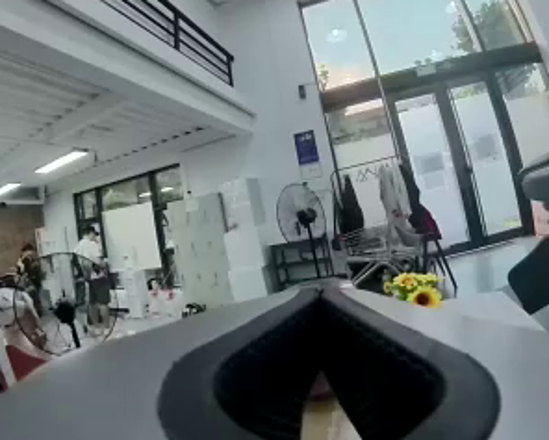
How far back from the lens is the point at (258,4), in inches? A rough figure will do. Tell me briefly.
The point at (258,4) is at a depth of 149 in.

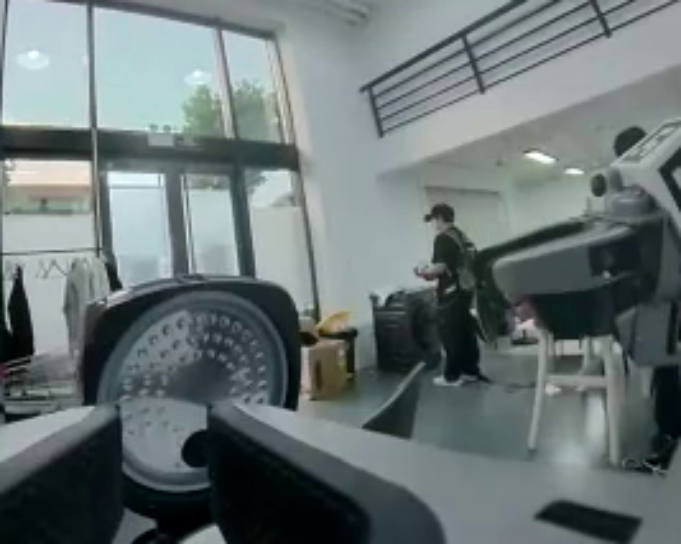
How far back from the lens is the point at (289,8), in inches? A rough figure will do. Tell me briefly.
The point at (289,8) is at a depth of 190 in.

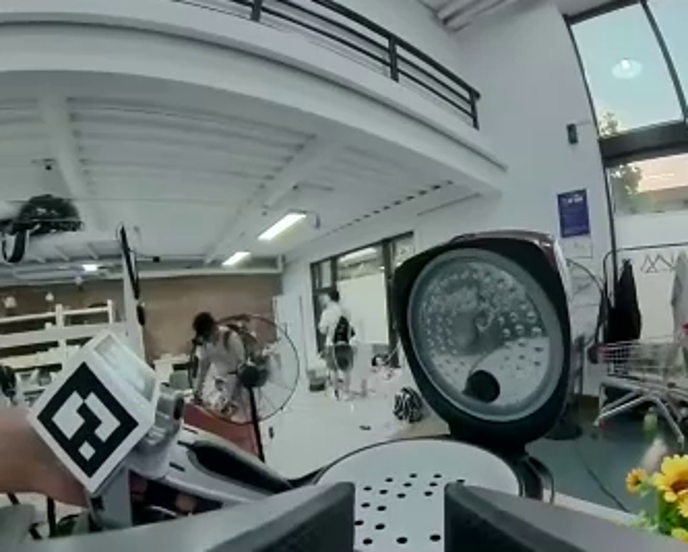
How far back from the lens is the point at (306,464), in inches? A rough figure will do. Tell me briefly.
The point at (306,464) is at a depth of 103 in.

